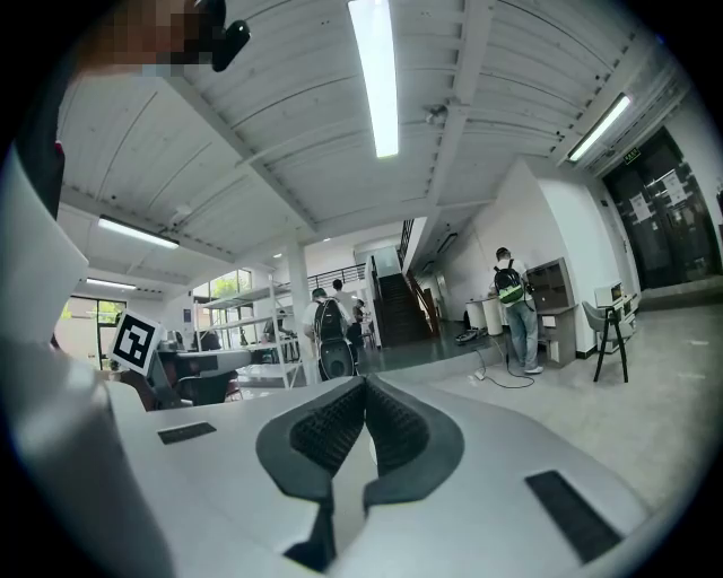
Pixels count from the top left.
Q1. Could you tell me how far apart point column 343, row 198 and point column 412, row 373 really are?
A) 7.82 metres
B) 4.74 metres
C) 2.87 metres
A1. C

Q2. Depth reading at point column 343, row 198?
A) 21.43 metres
B) 5.01 metres
C) 10.36 metres
D) 2.42 metres
A2. D

Q3. camera to point column 226, row 339 distance pls
A) 6.31 metres
B) 9.00 metres
A3. A

Q4. How far from the camera would you say point column 486, row 346 is?
A) 2.44 metres
B) 0.61 metres
C) 1.22 metres
A4. A

Q5. What is the distance between the camera and point column 367, row 365?
A) 3.03 metres
B) 4.81 metres
A5. A

Q6. Point column 412, row 373 is less than 2 metres from camera, true?
A) Yes
B) No
A6. B

